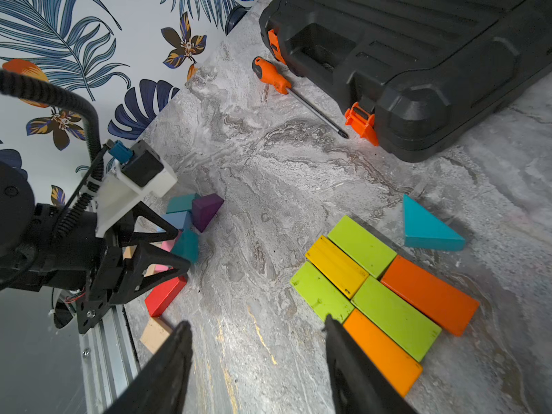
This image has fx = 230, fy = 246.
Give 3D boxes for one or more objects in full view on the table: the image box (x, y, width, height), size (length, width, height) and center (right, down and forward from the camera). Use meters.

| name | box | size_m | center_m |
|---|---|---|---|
| blue block | [403, 195, 62, 56] | [0.054, 0.029, 0.031] | [0.132, 0.023, 0.220] |

